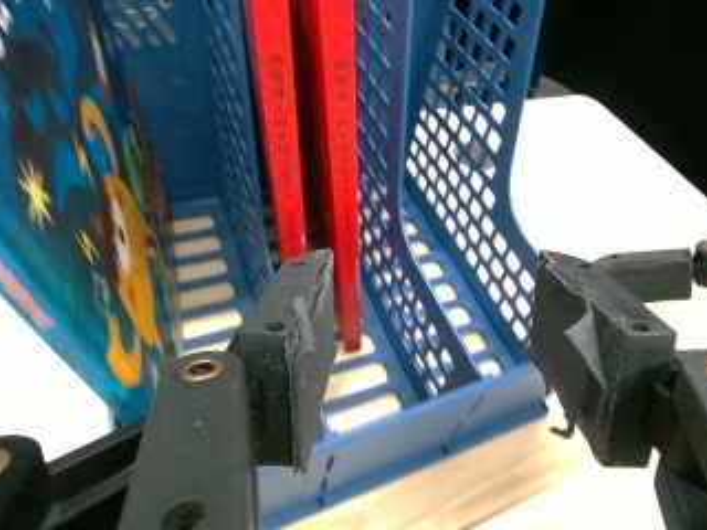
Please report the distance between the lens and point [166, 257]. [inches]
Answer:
12.9 in
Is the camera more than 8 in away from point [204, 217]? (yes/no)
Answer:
yes
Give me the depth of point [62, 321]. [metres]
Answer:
0.141 m
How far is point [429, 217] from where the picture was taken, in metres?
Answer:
0.420 m
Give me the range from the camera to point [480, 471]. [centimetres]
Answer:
29.7 cm
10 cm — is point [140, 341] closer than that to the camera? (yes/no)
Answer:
no
